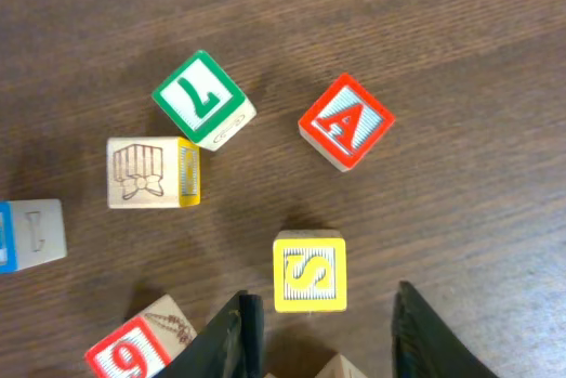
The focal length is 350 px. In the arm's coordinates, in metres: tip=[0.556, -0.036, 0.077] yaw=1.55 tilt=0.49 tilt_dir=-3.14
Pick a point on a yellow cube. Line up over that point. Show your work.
Yellow cube: at (310, 271)
Going straight down, the gripper lands at: (313, 268)
Gap right in the picture ≈ -0.001 m
Gap up in the picture ≈ -0.001 m
Picture right, in the arm's axes = (cos(yaw), sin(yaw)) = (cos(1.55), sin(1.55)) = (0.021, 1.000)
Picture up, in the arm's axes = (-sin(yaw), cos(yaw)) = (-1.000, 0.021)
Move = gap right × picture right + gap up × picture up = -0.001 × (0.021, 1.000) + (-0.001) × (-1.000, 0.021) = (0.001, -0.001) m
Goal = tip + move = (0.556, -0.036) + (0.001, -0.001) = (0.557, -0.037) m
Distance to move = √(0.001² + (-0.001)²) = 0.001 m
Lined up before moving (within 0.02 m)? 0.001 < 0.02, so yes
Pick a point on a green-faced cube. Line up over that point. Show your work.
Green-faced cube: at (199, 96)
Going straight down, the gripper lands at: (313, 268)
Gap right in the picture ≈ -0.049 m
Gap up in the picture ≈ 0.072 m
Picture right, in the arm's axes = (cos(yaw), sin(yaw)) = (cos(1.55), sin(1.55)) = (0.021, 1.000)
Picture up, in the arm's axes = (-sin(yaw), cos(yaw)) = (-1.000, 0.021)
Move = gap right × picture right + gap up × picture up = -0.049 × (0.021, 1.000) + 0.072 × (-1.000, 0.021) = (-0.073, -0.047) m
Goal = tip + move = (0.556, -0.036) + (-0.073, -0.047) = (0.483, -0.083) m
Distance to move = √((-0.073)² + (-0.047)²) = 0.087 m
Lined up before moving (within 0.02 m)? 0.087 ≥ 0.02, so no
